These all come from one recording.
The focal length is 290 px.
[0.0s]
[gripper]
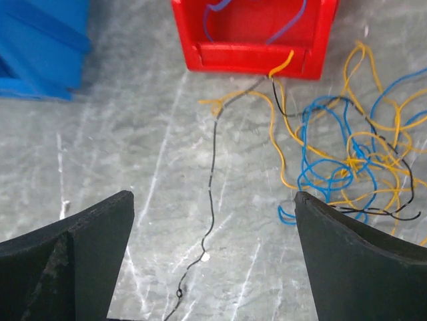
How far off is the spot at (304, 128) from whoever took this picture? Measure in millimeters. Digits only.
266
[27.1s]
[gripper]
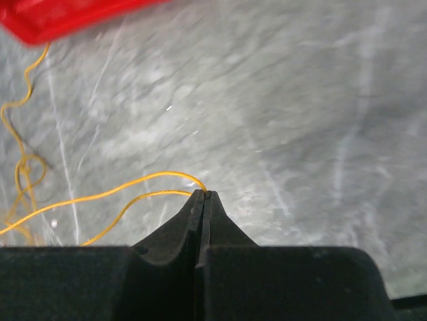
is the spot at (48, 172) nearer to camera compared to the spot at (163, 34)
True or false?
false
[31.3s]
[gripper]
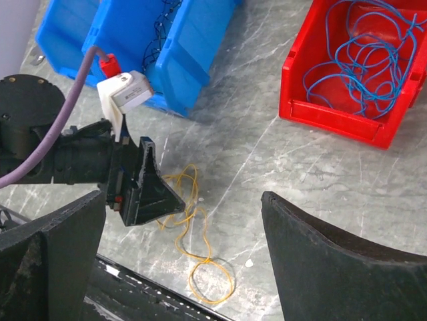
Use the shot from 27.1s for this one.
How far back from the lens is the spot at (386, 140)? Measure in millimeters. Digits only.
175
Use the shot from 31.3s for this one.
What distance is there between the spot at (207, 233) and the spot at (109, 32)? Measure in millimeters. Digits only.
328
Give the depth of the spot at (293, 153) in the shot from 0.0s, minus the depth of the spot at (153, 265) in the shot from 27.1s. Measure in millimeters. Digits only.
232
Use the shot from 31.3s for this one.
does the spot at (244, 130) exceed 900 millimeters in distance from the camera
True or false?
false
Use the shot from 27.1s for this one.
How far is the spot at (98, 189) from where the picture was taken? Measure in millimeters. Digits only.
244
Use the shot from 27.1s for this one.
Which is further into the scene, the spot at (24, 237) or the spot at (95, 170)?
spot at (24, 237)
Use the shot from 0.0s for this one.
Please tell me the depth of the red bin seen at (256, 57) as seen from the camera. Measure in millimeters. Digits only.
241
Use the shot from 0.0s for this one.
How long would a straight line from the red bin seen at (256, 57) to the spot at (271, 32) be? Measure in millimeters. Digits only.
54
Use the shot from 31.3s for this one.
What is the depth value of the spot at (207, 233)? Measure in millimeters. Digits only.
399
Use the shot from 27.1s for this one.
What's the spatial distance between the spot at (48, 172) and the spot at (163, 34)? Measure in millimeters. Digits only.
158
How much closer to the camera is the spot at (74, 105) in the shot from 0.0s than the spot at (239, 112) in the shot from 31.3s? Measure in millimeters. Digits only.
74
